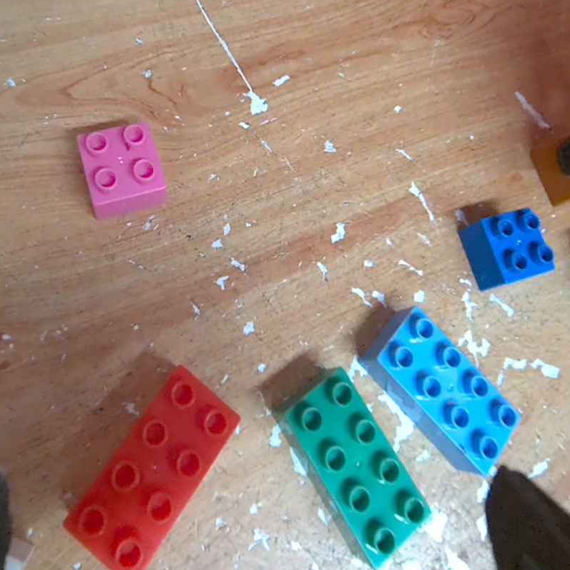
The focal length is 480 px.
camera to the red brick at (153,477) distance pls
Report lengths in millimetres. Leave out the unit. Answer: 176
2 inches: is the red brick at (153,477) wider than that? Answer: no
